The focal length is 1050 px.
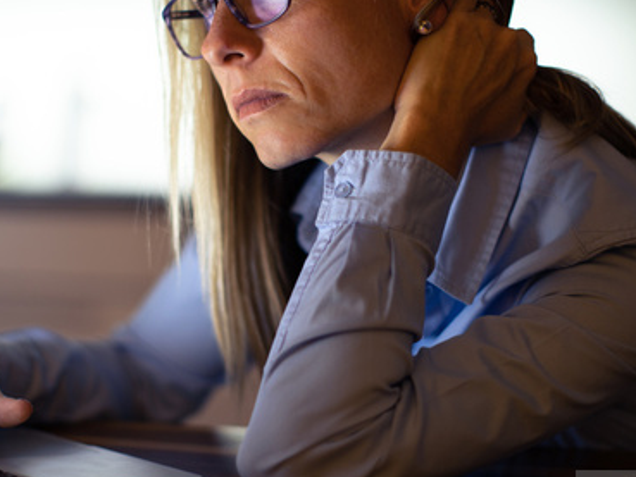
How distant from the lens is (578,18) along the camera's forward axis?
351 centimetres

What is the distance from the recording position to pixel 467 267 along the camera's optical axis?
100cm

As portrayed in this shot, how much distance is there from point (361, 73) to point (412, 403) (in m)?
0.38

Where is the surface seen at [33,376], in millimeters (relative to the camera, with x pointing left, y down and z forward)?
(279, 135, 1017)

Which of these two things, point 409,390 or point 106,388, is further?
point 106,388

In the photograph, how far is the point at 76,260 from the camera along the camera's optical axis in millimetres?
3089

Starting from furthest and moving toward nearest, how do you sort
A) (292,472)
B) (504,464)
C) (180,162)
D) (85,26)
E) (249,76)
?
(85,26) → (180,162) → (249,76) → (504,464) → (292,472)

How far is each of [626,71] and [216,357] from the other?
257cm

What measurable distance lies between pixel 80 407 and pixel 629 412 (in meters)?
0.54

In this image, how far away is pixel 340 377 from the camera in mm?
742

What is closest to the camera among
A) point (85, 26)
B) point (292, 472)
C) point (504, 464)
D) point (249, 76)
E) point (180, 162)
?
point (292, 472)

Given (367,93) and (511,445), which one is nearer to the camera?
(511,445)

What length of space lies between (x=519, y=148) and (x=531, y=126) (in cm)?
4

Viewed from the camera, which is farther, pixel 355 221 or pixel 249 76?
pixel 249 76

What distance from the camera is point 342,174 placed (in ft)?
2.83

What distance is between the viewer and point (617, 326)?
32.4 inches

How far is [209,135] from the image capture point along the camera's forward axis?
1232 millimetres

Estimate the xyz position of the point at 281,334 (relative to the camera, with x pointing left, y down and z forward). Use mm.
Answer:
(28, 74, 801)

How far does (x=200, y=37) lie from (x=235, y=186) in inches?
7.2

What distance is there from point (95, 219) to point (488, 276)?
87.8 inches

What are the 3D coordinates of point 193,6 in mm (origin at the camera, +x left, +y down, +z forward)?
(146, -274, 1236)

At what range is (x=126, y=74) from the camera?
385cm

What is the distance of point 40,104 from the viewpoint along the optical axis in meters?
3.92
